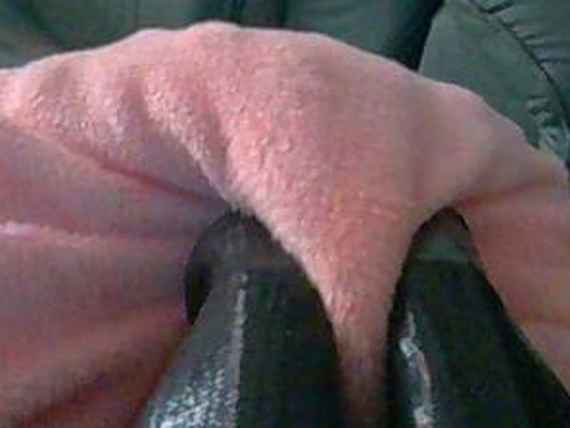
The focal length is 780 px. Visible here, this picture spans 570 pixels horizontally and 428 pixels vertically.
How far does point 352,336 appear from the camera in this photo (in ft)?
0.23

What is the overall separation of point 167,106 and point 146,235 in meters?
0.02

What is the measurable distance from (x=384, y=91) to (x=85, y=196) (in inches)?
1.60

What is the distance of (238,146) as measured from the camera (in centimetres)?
8.9

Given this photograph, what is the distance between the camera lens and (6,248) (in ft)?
0.30

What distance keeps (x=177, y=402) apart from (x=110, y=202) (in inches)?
1.64

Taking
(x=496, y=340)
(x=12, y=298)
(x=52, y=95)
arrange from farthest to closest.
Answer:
(x=52, y=95)
(x=12, y=298)
(x=496, y=340)

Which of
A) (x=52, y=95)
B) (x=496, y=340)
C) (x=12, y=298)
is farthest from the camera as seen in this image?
(x=52, y=95)

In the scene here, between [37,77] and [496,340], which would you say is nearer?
[496,340]

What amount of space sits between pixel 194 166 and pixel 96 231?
1.6 centimetres

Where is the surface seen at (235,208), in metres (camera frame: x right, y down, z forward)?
(-0.006, -0.001, 0.090)

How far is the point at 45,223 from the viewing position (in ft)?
0.33

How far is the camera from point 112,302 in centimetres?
9.6

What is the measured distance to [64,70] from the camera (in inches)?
4.47

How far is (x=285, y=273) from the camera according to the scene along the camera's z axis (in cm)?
7.2

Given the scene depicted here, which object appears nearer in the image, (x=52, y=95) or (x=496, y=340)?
(x=496, y=340)

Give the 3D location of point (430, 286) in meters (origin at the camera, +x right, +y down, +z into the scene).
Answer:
(0.013, 0.006, 0.071)

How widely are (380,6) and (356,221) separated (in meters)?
0.66

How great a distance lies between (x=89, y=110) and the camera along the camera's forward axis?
0.10 meters

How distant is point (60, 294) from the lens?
0.09m

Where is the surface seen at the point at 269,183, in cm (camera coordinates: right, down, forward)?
(-0.2, -0.3, 8.2)
